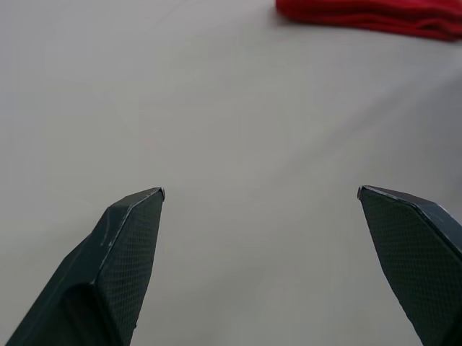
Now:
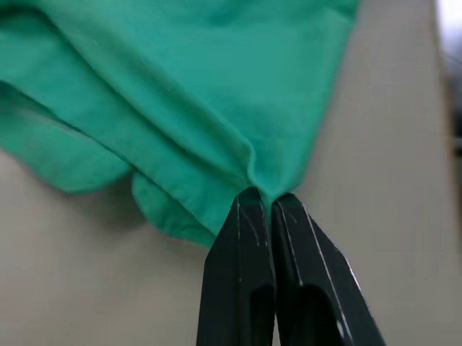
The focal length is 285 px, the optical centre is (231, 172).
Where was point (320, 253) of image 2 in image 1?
on the gripper
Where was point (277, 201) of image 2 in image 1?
on the gripper
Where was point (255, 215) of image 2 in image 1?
on the gripper
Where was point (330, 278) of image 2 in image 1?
on the gripper
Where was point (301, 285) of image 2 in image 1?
on the gripper
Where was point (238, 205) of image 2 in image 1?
on the gripper
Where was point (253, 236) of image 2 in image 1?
on the gripper
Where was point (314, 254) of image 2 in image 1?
on the gripper
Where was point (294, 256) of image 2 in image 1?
on the gripper
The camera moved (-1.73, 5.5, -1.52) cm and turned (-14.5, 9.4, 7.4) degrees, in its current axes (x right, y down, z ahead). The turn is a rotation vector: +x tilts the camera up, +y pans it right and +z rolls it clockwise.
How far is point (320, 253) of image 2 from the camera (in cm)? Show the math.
In image 1: it moves with the camera, so can't triangulate
Depth by eye ≈ 6.4 cm
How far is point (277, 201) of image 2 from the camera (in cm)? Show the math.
In image 1: it moves with the camera, so can't triangulate
Depth by eye ≈ 8.2 cm
